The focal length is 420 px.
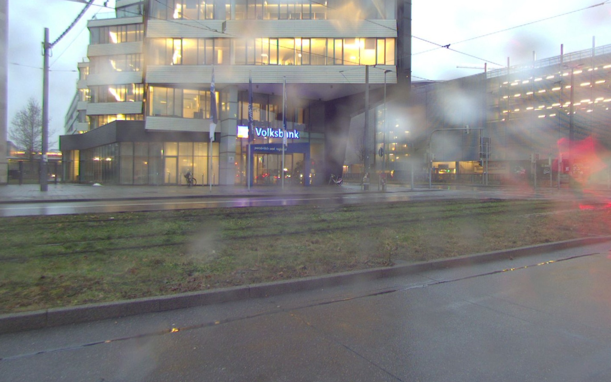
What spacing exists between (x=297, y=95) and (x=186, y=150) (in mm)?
11916

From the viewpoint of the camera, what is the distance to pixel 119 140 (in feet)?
124

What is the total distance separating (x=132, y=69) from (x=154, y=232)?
49461 mm

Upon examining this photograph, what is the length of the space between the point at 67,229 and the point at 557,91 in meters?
89.7

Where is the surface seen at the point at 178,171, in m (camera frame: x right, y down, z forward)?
(-10.37, -1.55, 34.17)

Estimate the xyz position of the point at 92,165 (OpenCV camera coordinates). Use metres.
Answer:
(-23.61, -2.73, 46.27)

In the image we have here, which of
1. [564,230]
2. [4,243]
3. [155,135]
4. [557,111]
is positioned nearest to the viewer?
[4,243]

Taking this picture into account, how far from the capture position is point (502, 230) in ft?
31.7

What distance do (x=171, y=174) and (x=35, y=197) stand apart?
21.4 meters

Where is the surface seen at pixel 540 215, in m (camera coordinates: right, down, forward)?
(7.11, 0.72, 12.85)

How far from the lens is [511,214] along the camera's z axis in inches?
502

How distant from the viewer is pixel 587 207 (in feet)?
52.5

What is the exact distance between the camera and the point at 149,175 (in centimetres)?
3809

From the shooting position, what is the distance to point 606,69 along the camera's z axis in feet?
237

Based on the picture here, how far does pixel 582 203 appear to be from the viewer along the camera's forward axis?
722 inches

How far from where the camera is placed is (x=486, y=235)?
8783mm

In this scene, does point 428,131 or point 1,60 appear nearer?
point 1,60

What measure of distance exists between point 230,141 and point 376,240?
29.2m

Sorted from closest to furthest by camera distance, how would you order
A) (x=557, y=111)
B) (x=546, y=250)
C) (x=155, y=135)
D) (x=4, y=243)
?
1. (x=4, y=243)
2. (x=546, y=250)
3. (x=155, y=135)
4. (x=557, y=111)

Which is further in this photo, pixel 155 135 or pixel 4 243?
pixel 155 135

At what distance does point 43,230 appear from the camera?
29.7 feet

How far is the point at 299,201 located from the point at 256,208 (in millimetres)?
3056
